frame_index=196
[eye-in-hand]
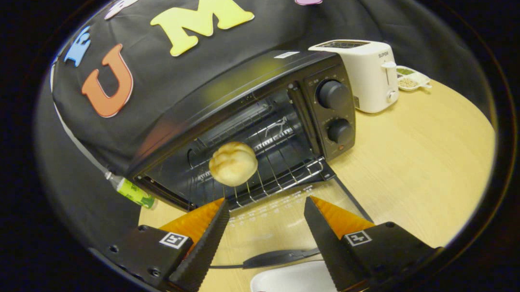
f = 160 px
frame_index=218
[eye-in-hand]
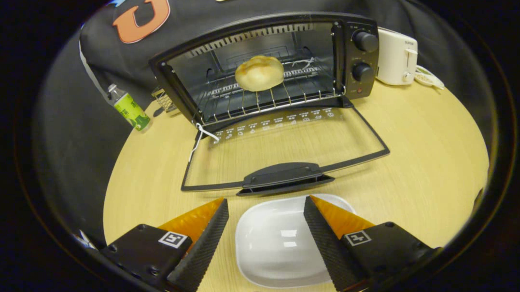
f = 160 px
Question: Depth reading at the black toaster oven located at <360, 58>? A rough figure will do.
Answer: Approximately 154 mm.

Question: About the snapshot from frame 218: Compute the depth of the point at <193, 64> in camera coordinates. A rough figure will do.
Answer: 228 mm or so.

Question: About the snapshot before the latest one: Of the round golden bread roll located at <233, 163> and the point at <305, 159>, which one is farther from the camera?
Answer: Looks like the point at <305, 159>.

